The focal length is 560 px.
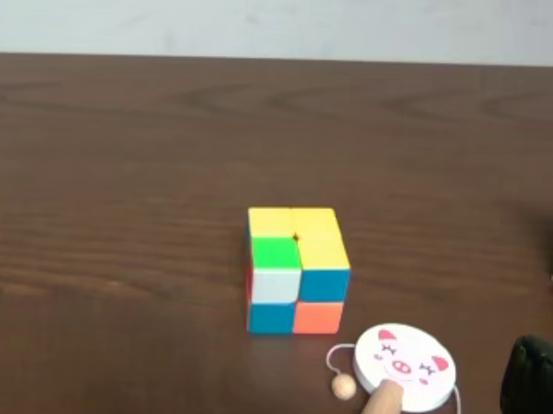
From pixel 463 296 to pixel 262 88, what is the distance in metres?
0.296

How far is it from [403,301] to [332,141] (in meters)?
0.182

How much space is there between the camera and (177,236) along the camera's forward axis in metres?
0.369

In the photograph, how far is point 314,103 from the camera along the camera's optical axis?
53.3 cm

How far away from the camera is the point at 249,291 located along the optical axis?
0.307 meters

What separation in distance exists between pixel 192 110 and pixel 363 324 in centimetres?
27.2

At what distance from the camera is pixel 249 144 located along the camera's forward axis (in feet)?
1.537

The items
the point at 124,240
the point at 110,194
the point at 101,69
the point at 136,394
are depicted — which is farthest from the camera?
the point at 101,69

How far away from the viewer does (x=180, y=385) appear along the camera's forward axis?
282mm

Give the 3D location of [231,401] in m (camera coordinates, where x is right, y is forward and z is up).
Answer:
(-0.022, 0.278, -0.095)

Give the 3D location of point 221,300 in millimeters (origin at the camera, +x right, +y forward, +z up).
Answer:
(-33, 329, -54)

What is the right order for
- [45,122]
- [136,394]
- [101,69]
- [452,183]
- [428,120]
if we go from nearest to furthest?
[136,394], [452,183], [45,122], [428,120], [101,69]

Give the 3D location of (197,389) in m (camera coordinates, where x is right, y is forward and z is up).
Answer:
(-0.040, 0.282, -0.091)

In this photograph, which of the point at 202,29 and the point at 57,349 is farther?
the point at 202,29

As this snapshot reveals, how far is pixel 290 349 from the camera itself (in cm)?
30.6

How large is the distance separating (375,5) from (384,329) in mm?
393

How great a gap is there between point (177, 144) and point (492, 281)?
258mm

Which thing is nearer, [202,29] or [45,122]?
[45,122]

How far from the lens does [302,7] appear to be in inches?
22.76

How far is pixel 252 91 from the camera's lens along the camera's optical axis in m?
0.545

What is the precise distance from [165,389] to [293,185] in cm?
19.3

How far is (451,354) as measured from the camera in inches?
12.31

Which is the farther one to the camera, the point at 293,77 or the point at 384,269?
the point at 293,77
